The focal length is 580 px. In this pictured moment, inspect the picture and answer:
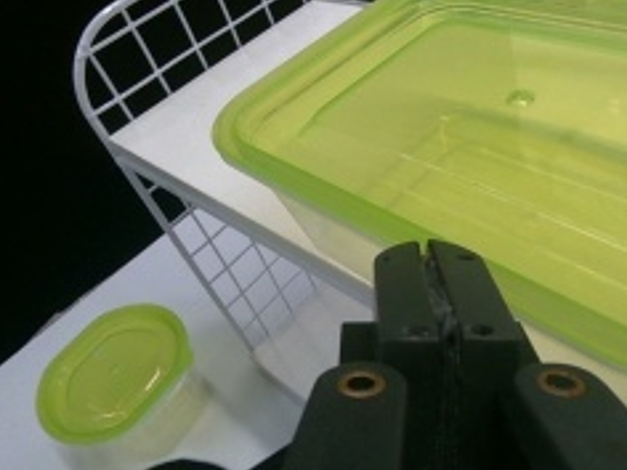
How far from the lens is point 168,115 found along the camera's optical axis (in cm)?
30.3

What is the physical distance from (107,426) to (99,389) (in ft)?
0.111

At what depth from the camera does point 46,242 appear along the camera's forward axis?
45.33 inches

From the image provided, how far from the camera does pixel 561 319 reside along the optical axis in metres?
0.099

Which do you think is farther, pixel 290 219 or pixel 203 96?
pixel 203 96

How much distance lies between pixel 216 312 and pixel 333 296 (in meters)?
0.107

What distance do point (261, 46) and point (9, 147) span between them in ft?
2.907

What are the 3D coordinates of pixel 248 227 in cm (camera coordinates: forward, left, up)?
(22.2, 2.4, 0.3)

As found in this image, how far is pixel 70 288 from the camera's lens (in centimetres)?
118.5

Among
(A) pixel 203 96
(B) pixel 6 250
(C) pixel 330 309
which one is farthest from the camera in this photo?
(B) pixel 6 250

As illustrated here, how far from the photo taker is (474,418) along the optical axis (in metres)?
0.076

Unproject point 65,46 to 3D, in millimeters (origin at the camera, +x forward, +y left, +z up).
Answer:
(1057, 425, 325)

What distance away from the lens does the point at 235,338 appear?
45.4 cm

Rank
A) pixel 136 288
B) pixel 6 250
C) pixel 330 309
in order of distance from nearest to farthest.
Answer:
pixel 330 309 → pixel 136 288 → pixel 6 250

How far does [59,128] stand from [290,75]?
1.003m

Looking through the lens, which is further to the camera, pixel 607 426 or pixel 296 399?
pixel 296 399

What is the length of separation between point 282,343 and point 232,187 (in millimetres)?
204

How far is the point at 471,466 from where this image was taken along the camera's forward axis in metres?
0.078

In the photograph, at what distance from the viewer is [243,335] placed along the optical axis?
0.414 meters

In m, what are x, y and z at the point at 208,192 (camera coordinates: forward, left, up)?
(0.238, 0.041, 0.017)

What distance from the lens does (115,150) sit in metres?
0.302

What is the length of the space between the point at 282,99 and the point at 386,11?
2.46 inches

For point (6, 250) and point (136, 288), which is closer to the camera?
point (136, 288)
